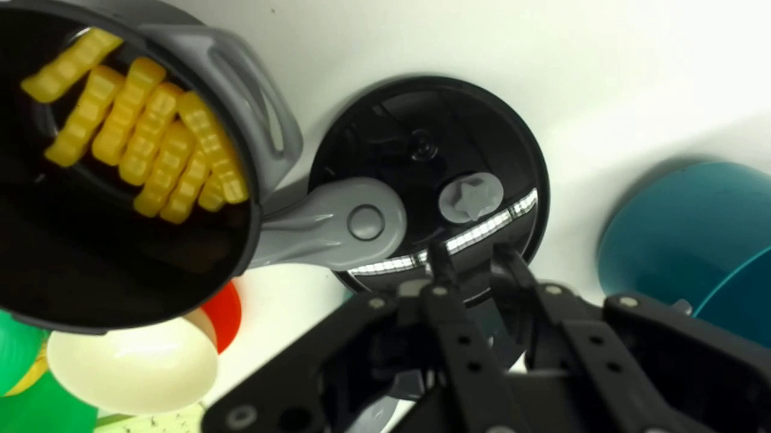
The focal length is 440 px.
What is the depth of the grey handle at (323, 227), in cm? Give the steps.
True size ~ 4.0 cm
Edges: (314, 189), (334, 269)
Apparent size = sqrt((334 - 314)**2 + (269 - 189)**2) = 82 px
Distance = focal length * true size / apparent size = 440 * 4.0 / 82 = 21.5 cm
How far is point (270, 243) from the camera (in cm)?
21.1
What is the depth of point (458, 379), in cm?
8.5
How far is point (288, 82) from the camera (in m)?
0.211
